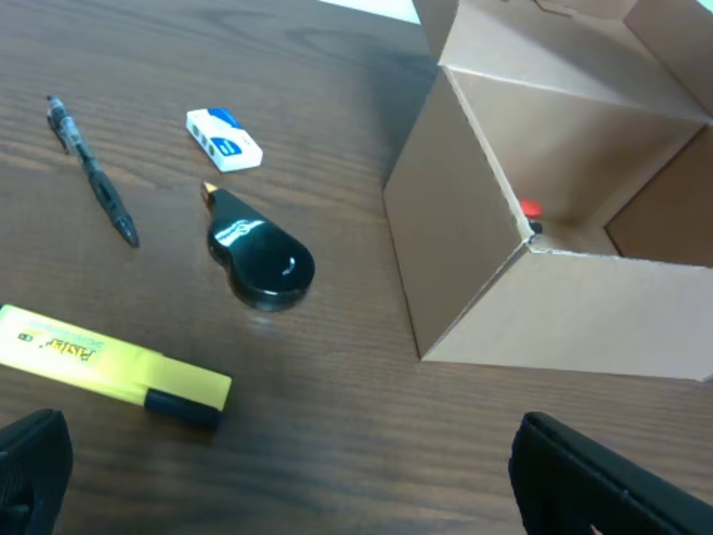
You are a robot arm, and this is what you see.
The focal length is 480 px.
Prompt: How far ahead along the tool axis is the eraser near (229, 146) from the TCP? Reply in plain English.
Response: To be level with the eraser near (229, 146), the gripper must still advance 24.7 centimetres.

Prompt: How far is the highlighter near (14, 336) from my fingertips? Reply in plain English.
Response: Distance from the claw tips to the highlighter near (14, 336) is estimated at 16.2 centimetres.

Prompt: If you want to line up with the eraser near (229, 146), is it a left or a right move? Reply in plain English.
Response: From the hand's current position, the eraser near (229, 146) is to the left.

Prompt: wrist view, how much up or down to line the jaws with the pen near (57, 116)? Reply in plain English.
Response: In end-effector coordinates, the vertical delta from the gripper's pointing axis to the pen near (57, 116) is 2.4 centimetres up.

Prompt: Does aligning the hand with the pen near (57, 116) involve moving right?
Response: No.

Prompt: Along the approach direction, how far must the gripper still advance to reach the pen near (57, 116)? Reply in plain English.
Response: The axial distance from the jaws to the pen near (57, 116) is 25.0 centimetres.

Prompt: How much higher or lower than the tool line is the eraser near (229, 146), as seen by the wrist camera? Reply in plain English.
Response: In the gripper's frame, the eraser near (229, 146) sits relative to its pointing line, up or down, at 0.5 centimetres up.

